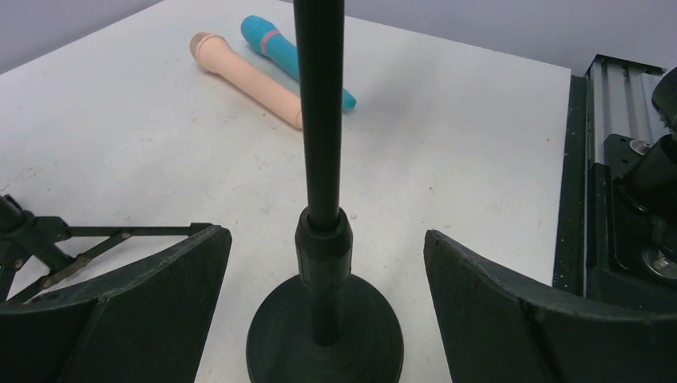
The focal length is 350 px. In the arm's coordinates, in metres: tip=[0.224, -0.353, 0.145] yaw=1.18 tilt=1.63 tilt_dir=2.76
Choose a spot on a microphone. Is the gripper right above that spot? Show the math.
Microphone: pixel (264, 37)
Going straight down, the gripper lands at: (321, 345)
Gap right in the picture ≈ -0.097 m
Gap up in the picture ≈ 0.394 m
Picture right, in the arm's axes = (cos(yaw), sin(yaw)) = (cos(1.18), sin(1.18)) = (0.381, 0.925)
Picture up, in the arm's axes = (-sin(yaw), cos(yaw)) = (-0.925, 0.381)
Move = gap right × picture right + gap up × picture up = -0.097 × (0.381, 0.925) + 0.394 × (-0.925, 0.381) = (-0.401, 0.060) m
Target = tip + move = (0.224, -0.353) + (-0.401, 0.060) = (-0.177, -0.293) m
Distance to move = √((-0.401)² + 0.060²) = 0.405 m
Lined up (within 0.02 m)? 0.405 ≥ 0.02, so no
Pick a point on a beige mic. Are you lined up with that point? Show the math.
Beige mic: pixel (219, 60)
Going straight down, the gripper lands at: (321, 345)
Gap right in the picture ≈ -0.147 m
Gap up in the picture ≈ 0.335 m
Picture right, in the arm's axes = (cos(yaw), sin(yaw)) = (cos(1.18), sin(1.18)) = (0.381, 0.925)
Picture up, in the arm's axes = (-sin(yaw), cos(yaw)) = (-0.925, 0.381)
Move = gap right × picture right + gap up × picture up = -0.147 × (0.381, 0.925) + 0.335 × (-0.925, 0.381) = (-0.366, -0.008) m
Target = tip + move = (0.224, -0.353) + (-0.366, -0.008) = (-0.142, -0.361) m
Distance to move = √((-0.366)² + (-0.008)²) = 0.366 m
Lined up (within 0.02 m)? 0.366 ≥ 0.02, so no
